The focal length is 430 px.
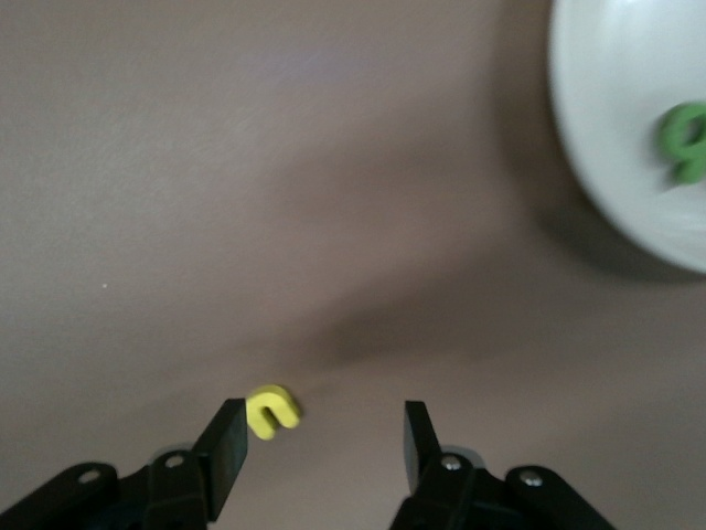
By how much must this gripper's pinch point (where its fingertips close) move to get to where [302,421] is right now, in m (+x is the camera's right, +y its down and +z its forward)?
(-0.017, 0.020, 0.057)

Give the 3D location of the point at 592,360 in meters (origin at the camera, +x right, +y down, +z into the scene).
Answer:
(0.122, 0.048, 0.217)

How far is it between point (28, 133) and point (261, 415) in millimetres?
163

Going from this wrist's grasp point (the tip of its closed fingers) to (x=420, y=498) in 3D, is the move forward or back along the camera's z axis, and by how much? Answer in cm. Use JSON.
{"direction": "back", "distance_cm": 7.0}

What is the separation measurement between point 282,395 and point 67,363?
107 millimetres

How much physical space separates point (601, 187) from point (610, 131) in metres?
0.03

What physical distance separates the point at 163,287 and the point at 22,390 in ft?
0.30

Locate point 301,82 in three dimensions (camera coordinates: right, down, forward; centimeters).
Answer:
(-2.3, -7.7, 17.8)

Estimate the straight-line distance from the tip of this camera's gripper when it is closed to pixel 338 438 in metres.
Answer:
0.07

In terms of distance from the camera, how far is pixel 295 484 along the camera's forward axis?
0.23m

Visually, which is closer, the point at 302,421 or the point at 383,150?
the point at 383,150

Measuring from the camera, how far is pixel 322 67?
17.7cm

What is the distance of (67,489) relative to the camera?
0.331 ft

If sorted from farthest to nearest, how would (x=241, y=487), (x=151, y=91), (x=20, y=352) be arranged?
(x=241, y=487) → (x=20, y=352) → (x=151, y=91)

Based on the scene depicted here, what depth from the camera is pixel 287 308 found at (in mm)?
205

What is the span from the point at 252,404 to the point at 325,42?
0.17 metres

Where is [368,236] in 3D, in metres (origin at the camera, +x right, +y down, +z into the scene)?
(0.006, -0.014, 0.197)

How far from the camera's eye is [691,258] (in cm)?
17.6

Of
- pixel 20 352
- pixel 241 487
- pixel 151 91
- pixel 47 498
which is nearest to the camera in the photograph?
pixel 47 498

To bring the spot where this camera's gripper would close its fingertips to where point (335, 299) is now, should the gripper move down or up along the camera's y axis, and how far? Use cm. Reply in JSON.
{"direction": "up", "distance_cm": 4.4}

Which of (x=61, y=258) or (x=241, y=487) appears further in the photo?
(x=241, y=487)

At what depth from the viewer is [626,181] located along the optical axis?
0.18 meters

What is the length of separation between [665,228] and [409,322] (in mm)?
119

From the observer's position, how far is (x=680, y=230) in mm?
186

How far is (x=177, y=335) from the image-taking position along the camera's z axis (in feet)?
0.68

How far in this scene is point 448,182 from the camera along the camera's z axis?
191mm
